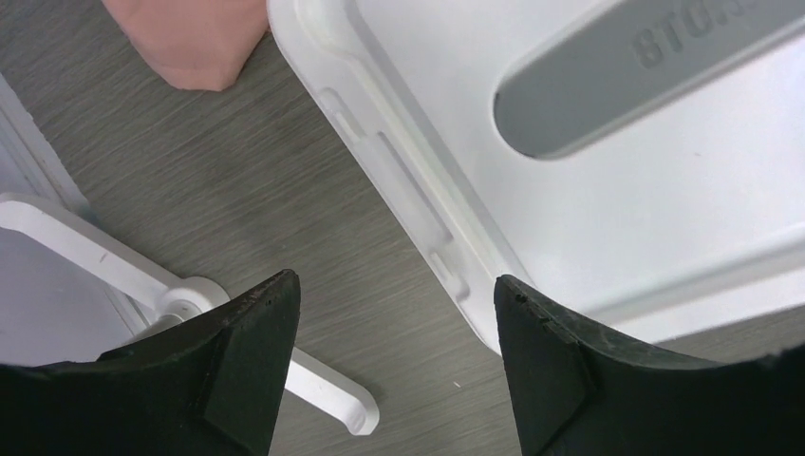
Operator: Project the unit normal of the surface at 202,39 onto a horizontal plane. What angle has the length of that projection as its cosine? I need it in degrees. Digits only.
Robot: 66
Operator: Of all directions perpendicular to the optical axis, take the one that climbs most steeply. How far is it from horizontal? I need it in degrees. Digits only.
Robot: 15
